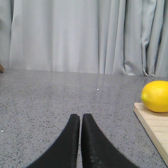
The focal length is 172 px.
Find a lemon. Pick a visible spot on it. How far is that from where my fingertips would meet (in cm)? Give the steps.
Where the fingertips would meet: pixel (80, 126), depth ~ 11.6 cm
Lemon: pixel (161, 96), depth ~ 33.3 cm
Ahead = object depth - fingertip depth = 33.3 - 11.6 = 21.7 cm
Right of the fingertips ~ 15.4 cm
Down from the fingertips ~ 0.4 cm
Total distance = sqrt(ahead**2 + right**2 + down**2) = sqrt(21.7**2 + 15.4**2 + 0.4**2) = 26.6 cm
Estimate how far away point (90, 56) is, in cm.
71.9
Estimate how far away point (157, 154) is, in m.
0.266
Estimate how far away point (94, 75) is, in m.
0.706
